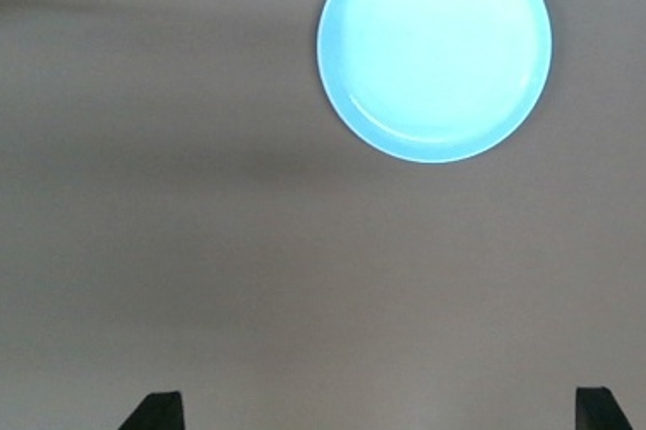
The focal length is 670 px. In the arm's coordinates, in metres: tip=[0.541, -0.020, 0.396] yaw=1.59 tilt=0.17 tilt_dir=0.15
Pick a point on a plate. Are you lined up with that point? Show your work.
Plate: at (432, 33)
Where the gripper would land: (394, 97)
Offset right in the picture ≈ 0.032 m
Offset up in the picture ≈ 0.051 m
Picture right, in the arm's axes = (cos(yaw), sin(yaw)) = (cos(1.59), sin(1.59)) = (-0.019, 1.000)
Picture up, in the arm's axes = (-sin(yaw), cos(yaw)) = (-1.000, -0.019)
Move = offset right · picture right + offset up · picture up = 0.032 · (-0.019, 1.000) + 0.051 · (-1.000, -0.019) = (-0.052, 0.031) m
New position = tip + move = (0.541, -0.020) + (-0.052, 0.031) = (0.489, 0.011) m
Length of the move = √((-0.052)² + 0.031²) = 0.061 m
Lined up (within 0.02 m)? 0.061 ≥ 0.02, so no
